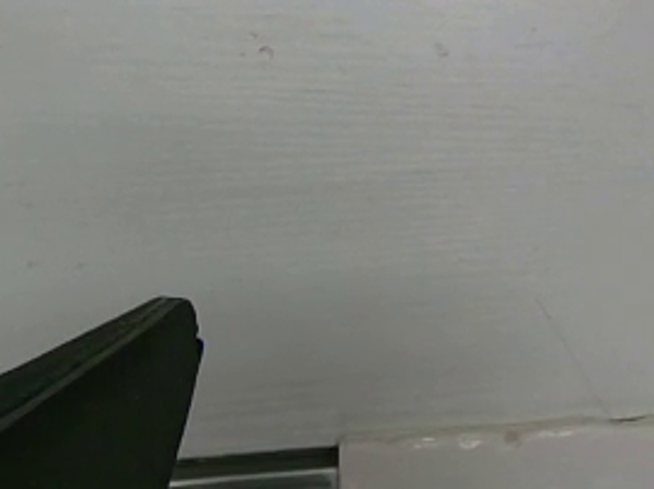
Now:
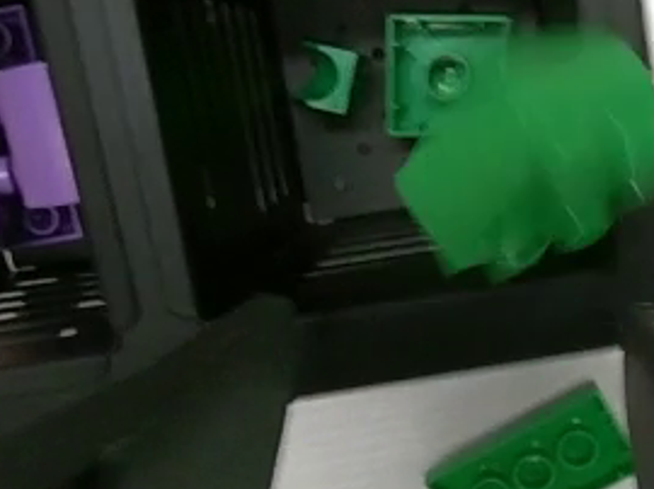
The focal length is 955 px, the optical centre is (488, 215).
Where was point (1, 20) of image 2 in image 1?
out of view
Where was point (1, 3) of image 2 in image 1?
out of view
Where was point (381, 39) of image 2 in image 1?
out of view
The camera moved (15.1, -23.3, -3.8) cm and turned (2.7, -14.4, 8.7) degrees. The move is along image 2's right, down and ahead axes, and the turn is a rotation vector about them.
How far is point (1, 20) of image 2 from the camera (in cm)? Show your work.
Same point in image 1: out of view, so can't triangulate
Estimated depth: about 24.4 cm
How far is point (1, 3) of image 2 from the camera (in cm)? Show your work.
Same point in image 1: out of view, so can't triangulate
Estimated depth: about 23.5 cm
